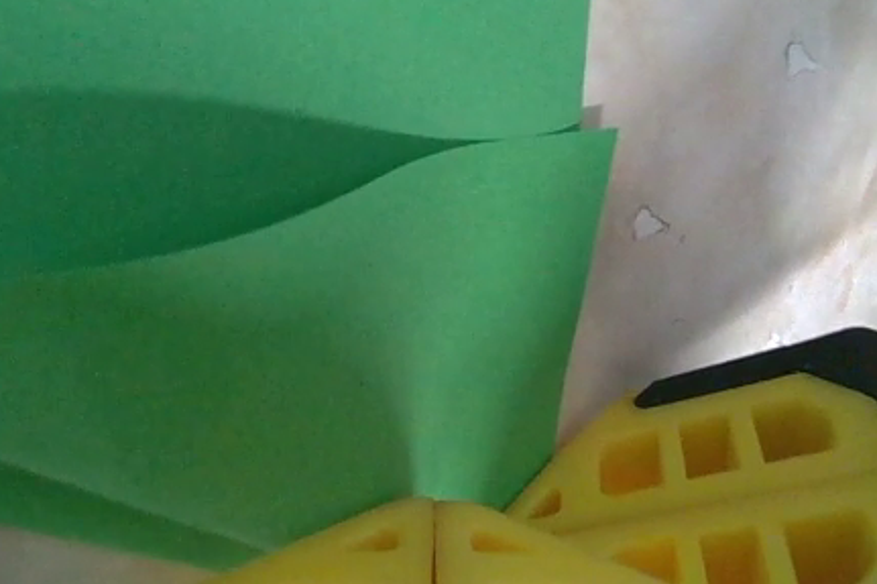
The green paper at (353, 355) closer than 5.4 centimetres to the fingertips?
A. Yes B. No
A. Yes
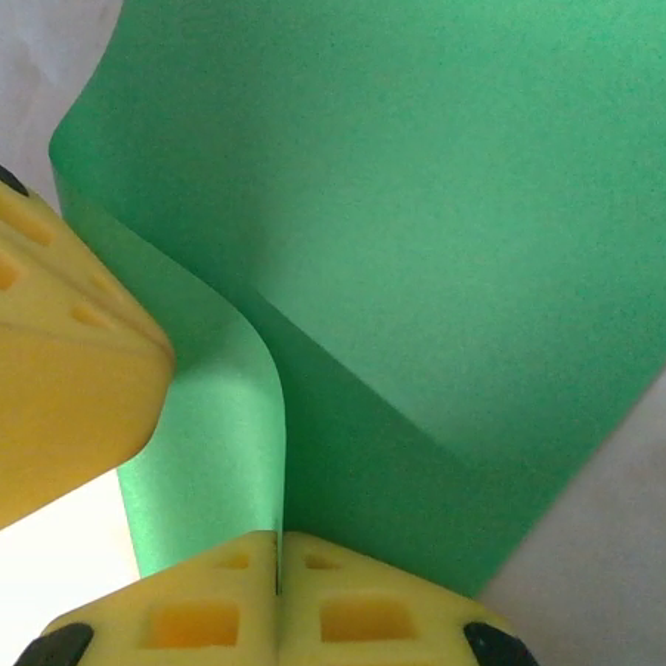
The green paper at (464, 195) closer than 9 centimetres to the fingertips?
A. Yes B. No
A. Yes
